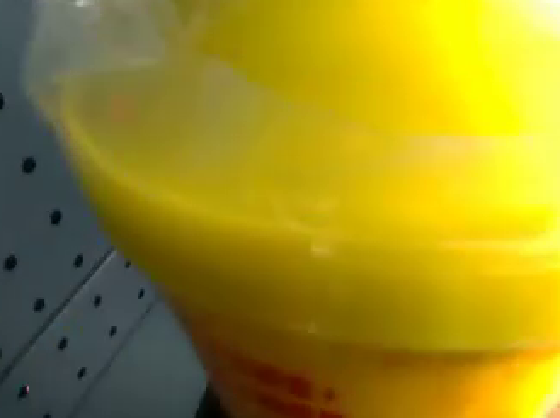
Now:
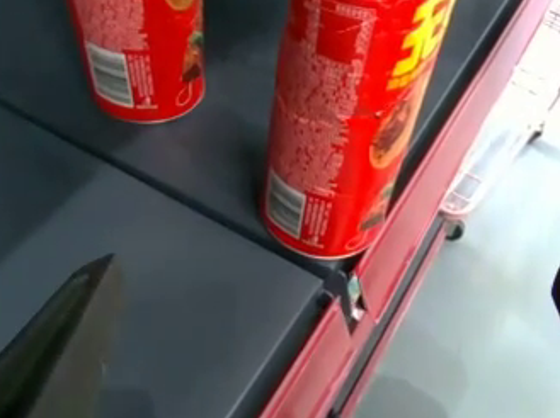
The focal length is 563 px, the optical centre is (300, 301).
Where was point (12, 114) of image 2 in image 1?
out of view
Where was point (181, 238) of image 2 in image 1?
out of view
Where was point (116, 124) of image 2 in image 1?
out of view
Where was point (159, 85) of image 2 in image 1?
out of view
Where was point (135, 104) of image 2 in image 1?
out of view
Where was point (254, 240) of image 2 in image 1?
out of view
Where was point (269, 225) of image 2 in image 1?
out of view
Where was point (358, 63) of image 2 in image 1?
out of view
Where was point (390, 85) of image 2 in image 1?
out of view
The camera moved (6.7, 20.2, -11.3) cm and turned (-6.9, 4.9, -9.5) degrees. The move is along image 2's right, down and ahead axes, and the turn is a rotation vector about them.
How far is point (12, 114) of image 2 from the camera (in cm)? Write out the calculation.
In image 1: out of view, so can't triangulate
Depth ≈ 31.7 cm
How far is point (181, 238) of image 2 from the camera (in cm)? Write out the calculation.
In image 1: out of view, so can't triangulate
Depth ≈ 28.7 cm
